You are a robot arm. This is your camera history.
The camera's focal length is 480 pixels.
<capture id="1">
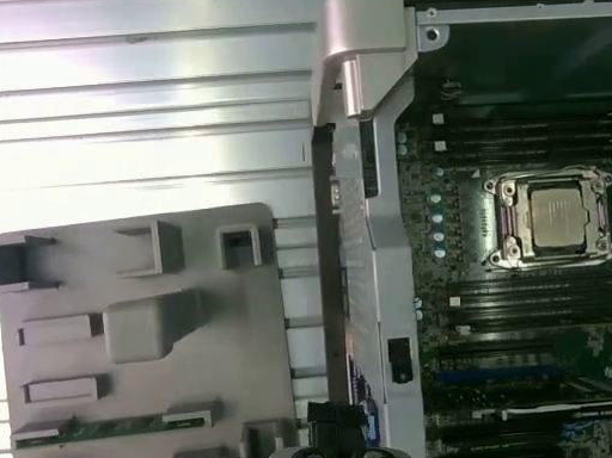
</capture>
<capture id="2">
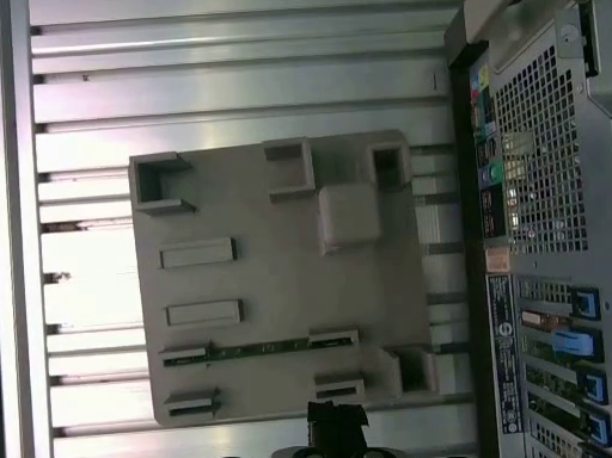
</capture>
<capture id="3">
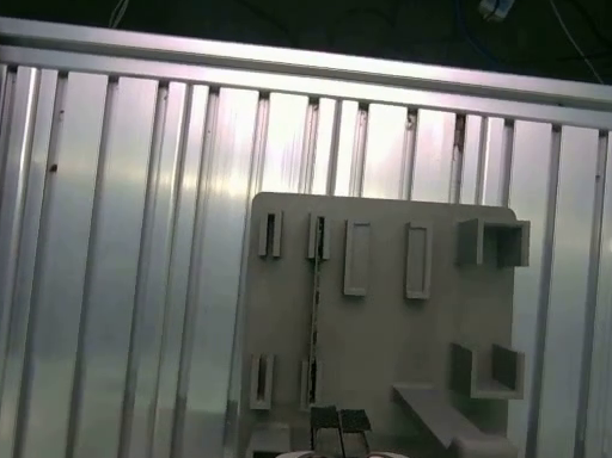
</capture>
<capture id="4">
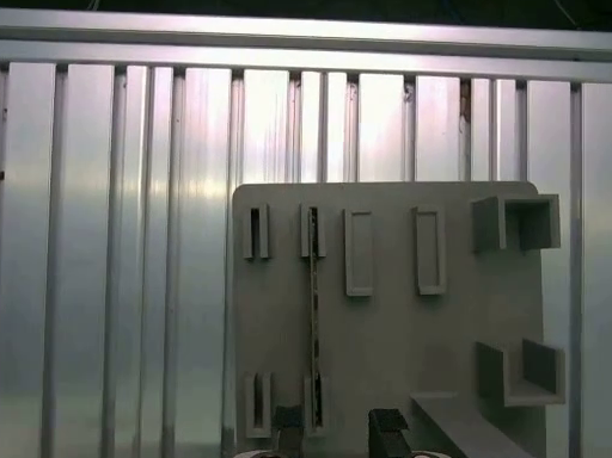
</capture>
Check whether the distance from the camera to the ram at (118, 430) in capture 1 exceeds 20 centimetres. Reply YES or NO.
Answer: YES
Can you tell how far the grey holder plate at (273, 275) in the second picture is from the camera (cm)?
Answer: Around 36.0 centimetres
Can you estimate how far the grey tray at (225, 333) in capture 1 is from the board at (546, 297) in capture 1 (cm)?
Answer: Around 24.7 centimetres
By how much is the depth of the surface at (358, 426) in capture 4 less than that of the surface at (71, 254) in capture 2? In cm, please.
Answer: 6.0 centimetres
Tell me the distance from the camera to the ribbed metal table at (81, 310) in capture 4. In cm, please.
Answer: Around 31.2 centimetres
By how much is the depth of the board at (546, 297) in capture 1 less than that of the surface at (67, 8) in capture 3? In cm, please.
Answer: 86.4 centimetres
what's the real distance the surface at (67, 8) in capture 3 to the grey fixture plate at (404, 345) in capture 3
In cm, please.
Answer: Around 128.3 centimetres
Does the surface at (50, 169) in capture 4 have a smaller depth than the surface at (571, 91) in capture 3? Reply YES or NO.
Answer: YES
